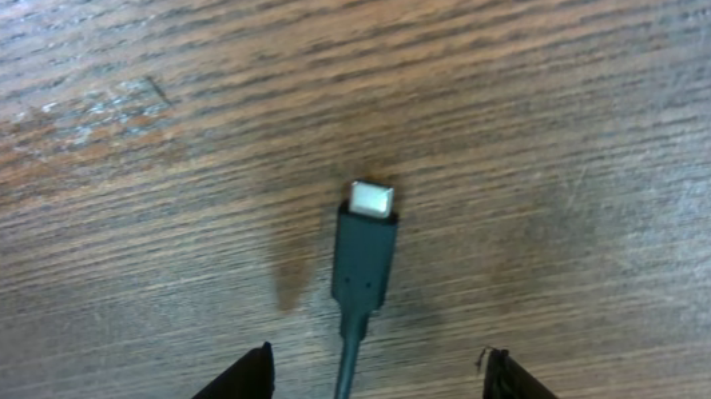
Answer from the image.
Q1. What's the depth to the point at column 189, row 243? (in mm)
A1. 98 mm

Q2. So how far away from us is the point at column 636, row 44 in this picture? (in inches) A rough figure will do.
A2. 3 in

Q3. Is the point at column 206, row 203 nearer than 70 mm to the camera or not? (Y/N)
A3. N

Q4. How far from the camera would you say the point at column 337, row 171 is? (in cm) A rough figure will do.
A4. 9 cm

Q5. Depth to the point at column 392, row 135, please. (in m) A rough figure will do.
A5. 0.08 m

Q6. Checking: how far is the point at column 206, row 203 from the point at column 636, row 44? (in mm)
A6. 86 mm

